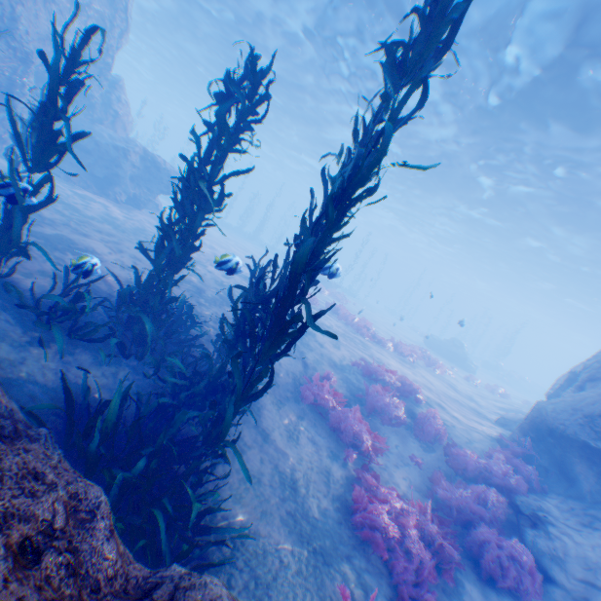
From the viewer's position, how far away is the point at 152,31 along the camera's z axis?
2817 centimetres

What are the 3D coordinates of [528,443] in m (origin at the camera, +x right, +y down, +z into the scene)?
(6.68, 4.20, 9.06)

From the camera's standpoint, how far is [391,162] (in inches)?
1081

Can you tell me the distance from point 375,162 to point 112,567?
15.4 feet

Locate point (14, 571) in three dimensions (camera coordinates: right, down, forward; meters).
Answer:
(-1.74, 1.65, 1.87)

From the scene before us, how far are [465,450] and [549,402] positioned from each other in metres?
3.19

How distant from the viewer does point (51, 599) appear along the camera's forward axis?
191 cm

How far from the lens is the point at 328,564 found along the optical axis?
4839 mm

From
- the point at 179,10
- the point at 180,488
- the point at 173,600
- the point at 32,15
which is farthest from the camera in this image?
the point at 179,10

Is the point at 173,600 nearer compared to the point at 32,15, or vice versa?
the point at 173,600

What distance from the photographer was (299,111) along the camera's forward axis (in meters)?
27.6

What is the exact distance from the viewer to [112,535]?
268 cm

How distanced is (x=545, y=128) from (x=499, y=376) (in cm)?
3127

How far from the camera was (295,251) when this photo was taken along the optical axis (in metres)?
4.44

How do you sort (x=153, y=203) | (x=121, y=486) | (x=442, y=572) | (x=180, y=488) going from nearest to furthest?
(x=121, y=486) → (x=180, y=488) → (x=442, y=572) → (x=153, y=203)

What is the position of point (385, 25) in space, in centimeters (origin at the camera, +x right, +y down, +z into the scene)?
(372, -1205, 1386)

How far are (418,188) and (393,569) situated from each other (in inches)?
1203

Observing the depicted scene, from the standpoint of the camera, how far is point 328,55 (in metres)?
17.9

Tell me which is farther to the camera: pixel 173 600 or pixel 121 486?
pixel 121 486

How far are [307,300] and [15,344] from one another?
415cm

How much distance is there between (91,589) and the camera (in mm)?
2244

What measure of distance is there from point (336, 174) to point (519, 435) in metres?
9.98
